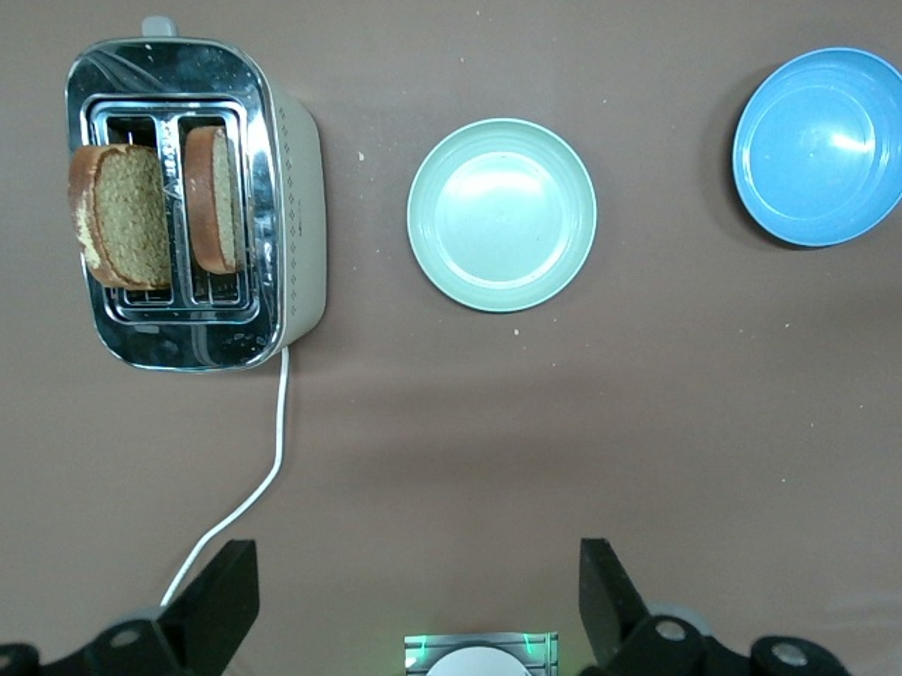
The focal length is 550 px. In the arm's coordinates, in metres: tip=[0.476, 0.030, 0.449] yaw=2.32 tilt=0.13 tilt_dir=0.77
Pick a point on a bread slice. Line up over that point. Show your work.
Bread slice: pixel (114, 179)
Where the gripper would land: (445, 312)
Offset right in the picture ≈ -0.226 m
Offset up in the picture ≈ 0.131 m
Picture right, in the arm's axes = (cos(yaw), sin(yaw)) = (cos(2.32), sin(2.32)) = (-0.681, 0.732)
Picture up, in the arm's axes = (-sin(yaw), cos(yaw)) = (-0.732, -0.681)
Move = offset right × picture right + offset up × picture up = -0.226 × (-0.681, 0.732) + 0.131 × (-0.732, -0.681) = (0.058, -0.255) m
New position = tip + move = (0.476, 0.030) + (0.058, -0.255) = (0.534, -0.225) m
Distance to move = √(0.058² + (-0.255)²) = 0.262 m
Already lined up (within 0.02 m)? 0.262 ≥ 0.02, so no
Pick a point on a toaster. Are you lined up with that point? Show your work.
Toaster: pixel (143, 90)
Where the gripper would land: (445, 312)
Offset right in the picture ≈ -0.212 m
Offset up in the picture ≈ 0.195 m
Picture right, in the arm's axes = (cos(yaw), sin(yaw)) = (cos(2.32), sin(2.32)) = (-0.681, 0.732)
Picture up, in the arm's axes = (-sin(yaw), cos(yaw)) = (-0.732, -0.681)
Move = offset right × picture right + offset up × picture up = -0.212 × (-0.681, 0.732) + 0.195 × (-0.732, -0.681) = (0.002, -0.288) m
New position = tip + move = (0.476, 0.030) + (0.002, -0.288) = (0.478, -0.258) m
Distance to move = √(0.002² + (-0.288)²) = 0.288 m
Lined up (within 0.02 m)? 0.288 ≥ 0.02, so no
